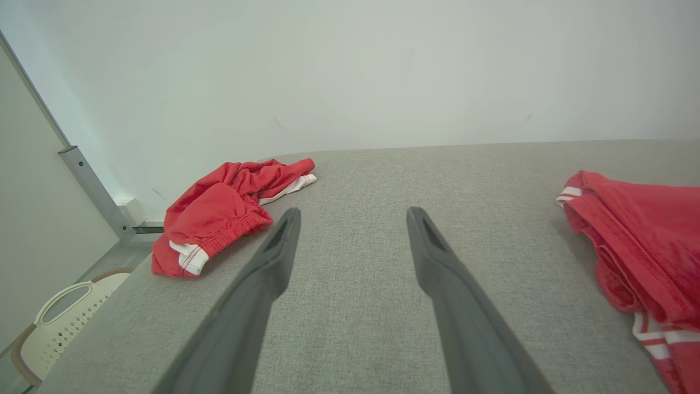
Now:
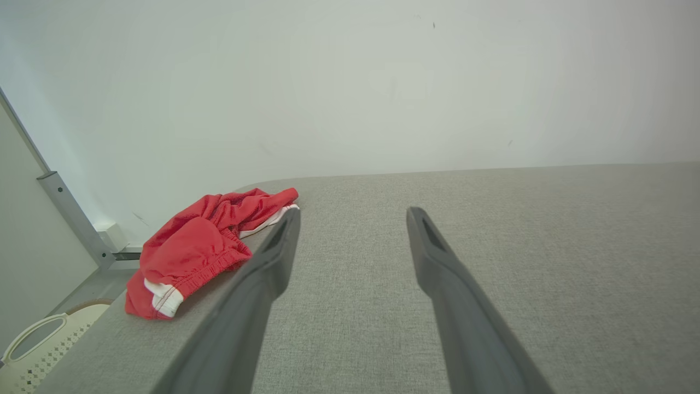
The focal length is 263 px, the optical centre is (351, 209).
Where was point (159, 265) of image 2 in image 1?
[183, 227]
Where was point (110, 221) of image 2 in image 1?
[129, 195]
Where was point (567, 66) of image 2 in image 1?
[594, 35]
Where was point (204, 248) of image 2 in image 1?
[226, 211]
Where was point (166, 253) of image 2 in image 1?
[190, 216]
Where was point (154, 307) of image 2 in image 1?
[181, 266]
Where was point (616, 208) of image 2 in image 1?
[639, 180]
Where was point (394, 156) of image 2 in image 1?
[409, 131]
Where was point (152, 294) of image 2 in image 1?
[178, 253]
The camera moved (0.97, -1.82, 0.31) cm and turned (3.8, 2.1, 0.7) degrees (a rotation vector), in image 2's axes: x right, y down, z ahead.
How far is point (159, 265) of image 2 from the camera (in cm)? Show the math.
In image 1: (183, 227)
Lens distortion: small
Corrected for the turn = (183, 227) rotated by (-3.8, -2.1, -0.7) degrees = (168, 247)
Parallax in y = 247 − 265 = -18 px
Pixels from centre = 247 − 209 = 38 px
Depth = (focal length × move down − pixels from centre × move ahead) ÷ parallax = (263 × (-1.82) − 38 × 0.31) ÷ (-18) = (-478.66 − 11.78) ÷ (-18) = -490.44 ÷ (-18) = 27.2 cm
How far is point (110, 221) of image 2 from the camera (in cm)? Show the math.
In image 1: (129, 195)
Lens distortion: too large to triangulate
Estimated depth ≈ 79.4 cm
